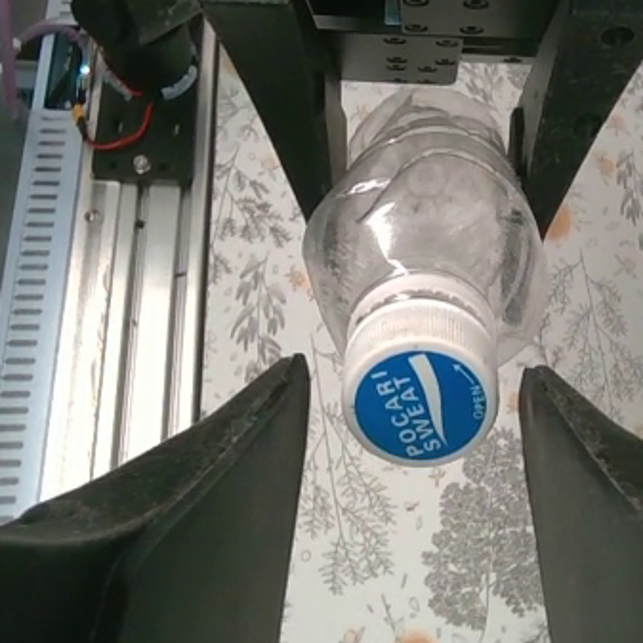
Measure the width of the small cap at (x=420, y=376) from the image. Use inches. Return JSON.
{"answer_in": 1.1}

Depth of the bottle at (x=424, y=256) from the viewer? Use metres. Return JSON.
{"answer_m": 0.165}

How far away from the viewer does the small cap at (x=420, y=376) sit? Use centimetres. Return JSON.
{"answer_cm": 13.5}

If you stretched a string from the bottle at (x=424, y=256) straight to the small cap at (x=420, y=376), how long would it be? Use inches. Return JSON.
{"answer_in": 1.5}

